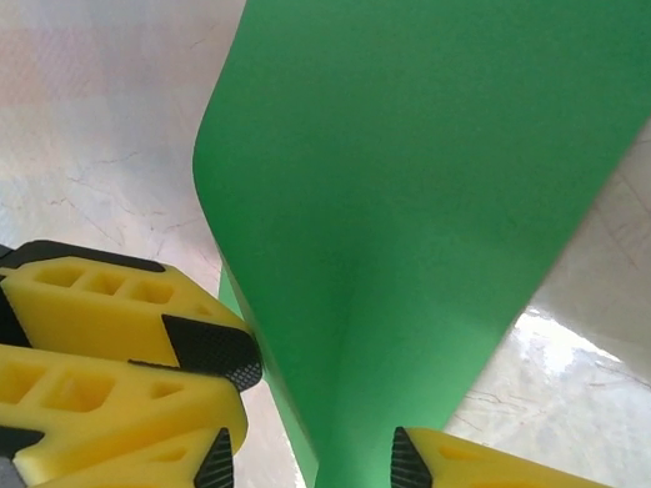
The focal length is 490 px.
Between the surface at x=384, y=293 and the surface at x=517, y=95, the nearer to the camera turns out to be the surface at x=517, y=95.
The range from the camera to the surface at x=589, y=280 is 0.098 m.
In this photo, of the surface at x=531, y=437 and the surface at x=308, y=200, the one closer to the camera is the surface at x=531, y=437.
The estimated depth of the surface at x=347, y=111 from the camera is 0.124 m.
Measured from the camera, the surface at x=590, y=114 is 0.090 m away.
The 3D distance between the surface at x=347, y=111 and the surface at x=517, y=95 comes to 0.042 m.
